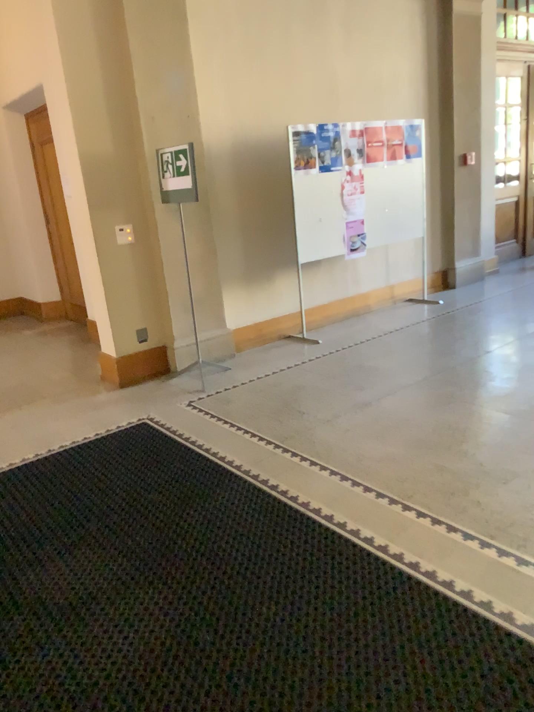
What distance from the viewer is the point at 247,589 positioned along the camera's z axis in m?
2.31

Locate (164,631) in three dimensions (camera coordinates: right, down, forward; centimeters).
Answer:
(-37, 102, 213)

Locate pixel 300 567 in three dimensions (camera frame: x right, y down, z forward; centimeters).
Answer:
(14, 89, 241)

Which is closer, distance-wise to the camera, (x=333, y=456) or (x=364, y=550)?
(x=364, y=550)

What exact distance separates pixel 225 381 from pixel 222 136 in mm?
2056

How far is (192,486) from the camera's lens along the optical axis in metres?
3.14

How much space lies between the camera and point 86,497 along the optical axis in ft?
10.2

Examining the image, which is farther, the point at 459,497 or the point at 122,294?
the point at 122,294

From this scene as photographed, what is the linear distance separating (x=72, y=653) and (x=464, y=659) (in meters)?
1.33

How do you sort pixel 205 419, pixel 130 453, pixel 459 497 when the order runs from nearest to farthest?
pixel 459 497 → pixel 130 453 → pixel 205 419

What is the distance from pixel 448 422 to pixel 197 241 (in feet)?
8.43

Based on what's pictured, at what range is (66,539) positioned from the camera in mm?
2760

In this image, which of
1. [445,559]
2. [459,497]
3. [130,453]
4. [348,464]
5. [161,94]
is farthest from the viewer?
[161,94]

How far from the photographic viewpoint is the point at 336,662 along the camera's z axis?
1.92 m

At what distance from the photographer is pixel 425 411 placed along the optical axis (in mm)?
3758

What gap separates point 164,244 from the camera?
479cm

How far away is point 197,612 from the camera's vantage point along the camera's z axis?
7.27 feet

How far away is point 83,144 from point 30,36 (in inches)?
41.2

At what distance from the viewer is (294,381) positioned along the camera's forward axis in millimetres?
4539

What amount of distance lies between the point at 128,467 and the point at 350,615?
173 centimetres

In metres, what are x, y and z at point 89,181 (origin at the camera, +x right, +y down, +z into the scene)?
(-1.32, -1.25, 4.42)

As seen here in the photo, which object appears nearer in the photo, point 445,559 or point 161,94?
point 445,559

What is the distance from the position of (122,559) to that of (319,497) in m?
0.96
